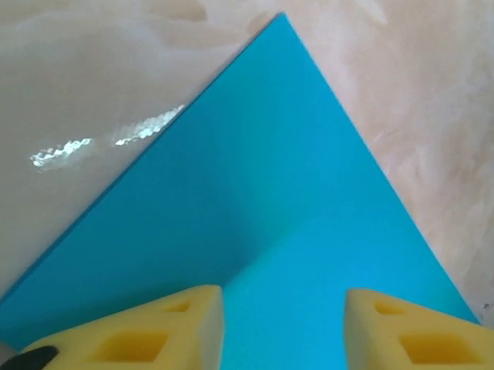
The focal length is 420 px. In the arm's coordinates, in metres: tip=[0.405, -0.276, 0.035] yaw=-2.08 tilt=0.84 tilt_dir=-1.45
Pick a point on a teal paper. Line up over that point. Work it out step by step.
Teal paper: pixel (260, 197)
Spot straight below the gripper: (250, 293)
Offset right in the image: about 0.002 m
Offset up in the image: about 0.024 m
Image right, in the arm's axes = (cos(yaw), sin(yaw)) = (cos(-2.08), sin(-2.08)) = (-0.487, -0.873)
Image up, in the arm's axes = (-sin(yaw), cos(yaw)) = (0.873, -0.487)
Move = offset right * image right + offset up * image up = 0.002 * (-0.487, -0.873) + 0.024 * (0.873, -0.487) = (0.020, -0.013) m
Goal = tip + move = (0.405, -0.276) + (0.020, -0.013) = (0.425, -0.289) m
Length of the move = sqrt(0.020^2 + (-0.013)^2) = 0.024 m
Already lined up (within 0.02 m)? 0.024 >= 0.02, so no
